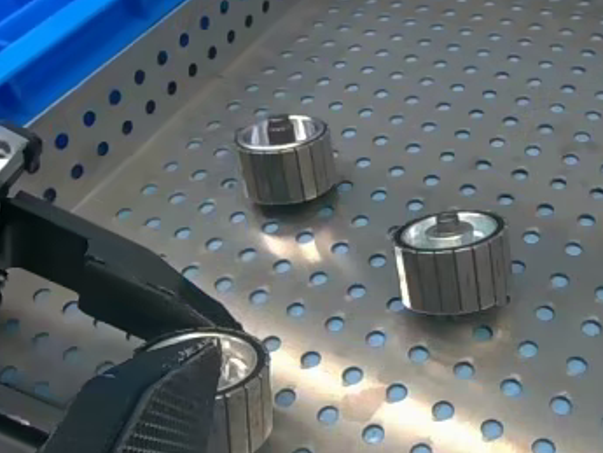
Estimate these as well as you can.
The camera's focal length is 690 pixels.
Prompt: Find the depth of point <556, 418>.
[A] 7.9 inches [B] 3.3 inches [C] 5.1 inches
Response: [A] 7.9 inches

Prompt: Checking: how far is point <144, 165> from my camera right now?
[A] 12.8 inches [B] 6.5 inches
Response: [A] 12.8 inches

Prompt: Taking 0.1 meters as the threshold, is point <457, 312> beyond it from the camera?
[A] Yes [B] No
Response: [A] Yes

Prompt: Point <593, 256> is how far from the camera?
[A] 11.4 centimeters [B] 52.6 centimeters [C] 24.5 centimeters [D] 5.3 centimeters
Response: [C] 24.5 centimeters

